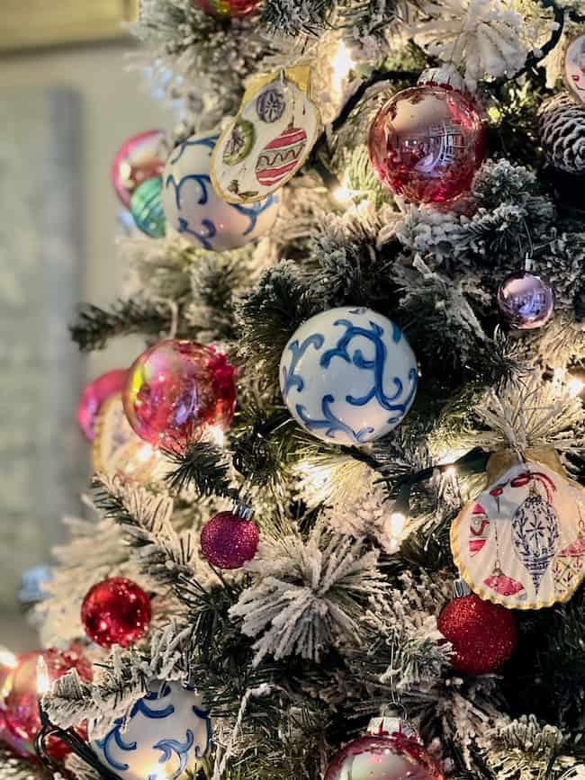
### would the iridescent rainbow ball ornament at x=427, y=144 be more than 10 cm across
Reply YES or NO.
NO

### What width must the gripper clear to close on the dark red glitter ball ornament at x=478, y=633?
4.7 cm

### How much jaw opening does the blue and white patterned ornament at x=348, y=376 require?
Probably around 7.9 cm.

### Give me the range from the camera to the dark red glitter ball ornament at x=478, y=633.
74.8 cm.

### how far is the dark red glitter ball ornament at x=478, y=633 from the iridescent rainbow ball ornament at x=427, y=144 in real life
Best guess: 28.8 cm.

